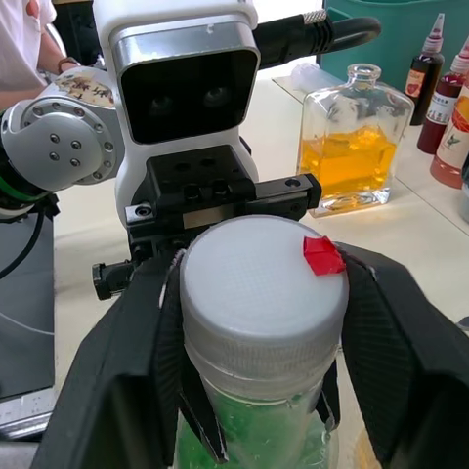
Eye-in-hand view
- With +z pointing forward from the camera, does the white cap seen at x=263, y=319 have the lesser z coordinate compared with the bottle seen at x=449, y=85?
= yes
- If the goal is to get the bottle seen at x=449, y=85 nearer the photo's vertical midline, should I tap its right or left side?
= right
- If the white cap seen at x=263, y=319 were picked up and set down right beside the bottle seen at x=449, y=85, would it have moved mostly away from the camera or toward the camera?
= away from the camera
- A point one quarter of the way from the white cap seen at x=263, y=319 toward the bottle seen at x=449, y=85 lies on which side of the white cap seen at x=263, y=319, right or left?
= right
